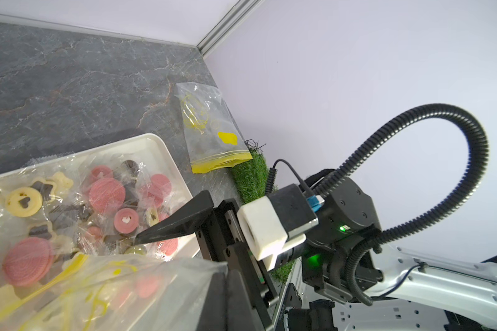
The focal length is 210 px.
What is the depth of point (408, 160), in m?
0.586
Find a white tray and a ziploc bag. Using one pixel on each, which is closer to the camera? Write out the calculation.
White tray: at (151, 150), depth ~ 40.1 cm
Ziploc bag: at (217, 148), depth ~ 48.3 cm
Compare the depths: 40.1 < 48.3
Closer to the camera: white tray
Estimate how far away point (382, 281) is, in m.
0.231
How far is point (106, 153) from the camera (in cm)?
33.3
